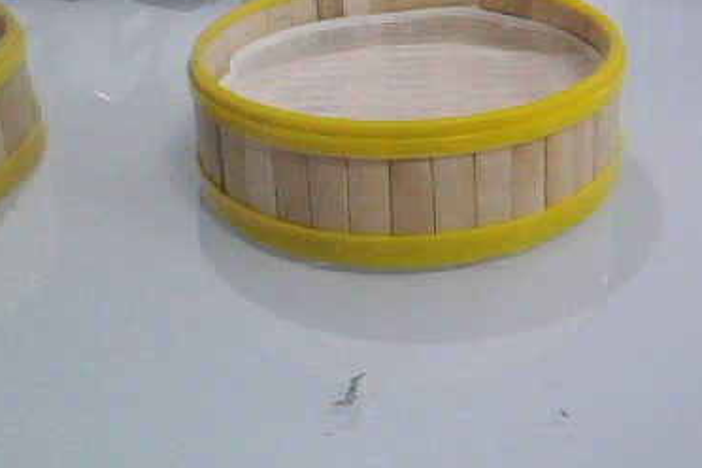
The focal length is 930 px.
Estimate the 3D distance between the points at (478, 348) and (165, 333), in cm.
12.5
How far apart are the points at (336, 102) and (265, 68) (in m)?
0.057
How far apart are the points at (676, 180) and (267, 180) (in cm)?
20.8
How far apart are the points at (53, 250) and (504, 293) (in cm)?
20.7
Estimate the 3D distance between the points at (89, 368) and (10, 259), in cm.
9.8
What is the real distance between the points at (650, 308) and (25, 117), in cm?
32.9
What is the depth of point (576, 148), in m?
0.417
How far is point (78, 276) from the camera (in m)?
0.405
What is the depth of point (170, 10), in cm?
72.8
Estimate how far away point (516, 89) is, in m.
0.508
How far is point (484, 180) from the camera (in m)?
0.393
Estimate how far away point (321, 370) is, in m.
0.349
